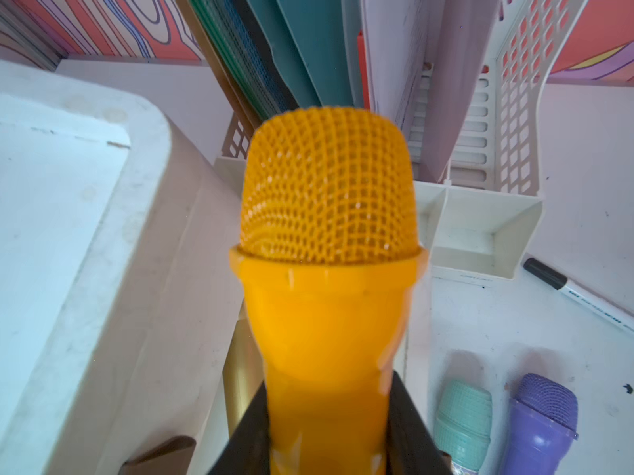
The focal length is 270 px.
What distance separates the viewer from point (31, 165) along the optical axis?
117 millimetres

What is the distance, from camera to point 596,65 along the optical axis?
354mm

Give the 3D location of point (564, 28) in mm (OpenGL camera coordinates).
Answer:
(224, 176, -231)

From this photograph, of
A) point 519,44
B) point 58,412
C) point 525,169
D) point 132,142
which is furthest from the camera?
point 519,44

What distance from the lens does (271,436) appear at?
2.96 inches

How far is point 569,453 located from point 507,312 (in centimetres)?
12.7

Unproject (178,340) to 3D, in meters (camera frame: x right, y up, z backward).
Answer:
(-0.062, -0.043, -0.123)

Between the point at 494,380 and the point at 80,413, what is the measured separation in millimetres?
335

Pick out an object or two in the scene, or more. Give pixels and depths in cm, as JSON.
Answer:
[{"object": "marker", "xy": [604, 309], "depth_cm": 26.7}, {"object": "orange microphone", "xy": [328, 246], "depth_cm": 5.7}]

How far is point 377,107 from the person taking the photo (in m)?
0.20

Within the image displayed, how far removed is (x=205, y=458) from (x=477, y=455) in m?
0.23

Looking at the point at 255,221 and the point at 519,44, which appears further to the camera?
the point at 519,44

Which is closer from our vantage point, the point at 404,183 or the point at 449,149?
the point at 404,183

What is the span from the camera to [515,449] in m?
0.23

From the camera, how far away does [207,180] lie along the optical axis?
0.13 m

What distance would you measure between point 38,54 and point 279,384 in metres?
0.78

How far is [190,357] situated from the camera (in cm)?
13.4
